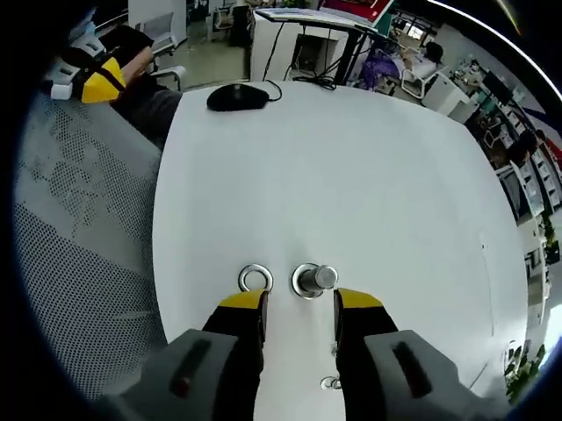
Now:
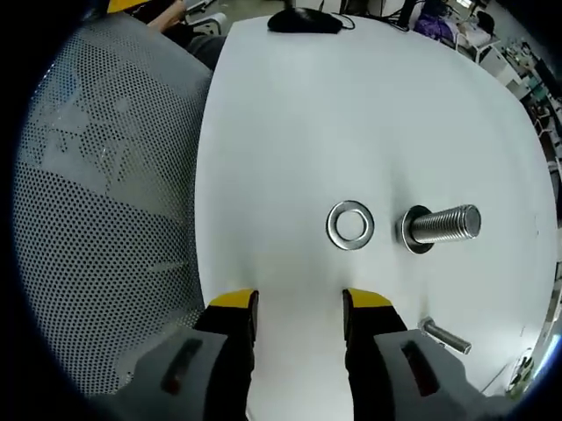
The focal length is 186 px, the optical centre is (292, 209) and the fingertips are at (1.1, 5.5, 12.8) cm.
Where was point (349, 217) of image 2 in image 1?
[254, 275]
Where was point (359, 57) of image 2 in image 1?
[280, 129]
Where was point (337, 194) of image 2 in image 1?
[245, 259]
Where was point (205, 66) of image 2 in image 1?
[155, 144]
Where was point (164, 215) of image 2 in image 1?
[129, 267]
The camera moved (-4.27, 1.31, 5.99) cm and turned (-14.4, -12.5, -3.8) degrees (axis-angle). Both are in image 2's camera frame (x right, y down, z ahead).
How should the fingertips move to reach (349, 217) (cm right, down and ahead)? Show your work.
Match in image 1: (254, 275)
Lens distortion: too large to triangulate
Estimated depth ≈ 13.2 cm
Right of the camera = (x - centre x) * depth / focal length = (349 - 292) * 13.2 / 186 = 4.0 cm
Down from the camera = (y - centre y) * depth / focal length = (217 - 209) * 13.2 / 186 = 0.6 cm
Offset = (right, down, depth) - fingertips = (4.0, 0.6, 13.2) - (1.1, 5.5, 12.8) = (2.9, -4.9, 0.4) cm
If I closed now, would that point be between the fingertips? no
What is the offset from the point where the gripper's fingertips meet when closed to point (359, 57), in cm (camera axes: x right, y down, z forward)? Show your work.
Match in image 1: (280, 129)
Lens distortion: too large to triangulate
Estimated depth ≈ 16.5 cm
Right of the camera ≈ 8.5 cm
Down from the camera ≈ -19.3 cm
Offset = (right, down, depth) - fingertips = (8.5, -19.3, 16.5) - (1.1, 5.5, 12.8) = (7.4, -24.8, 3.7) cm
If I closed now, would that point be between the fingertips? no
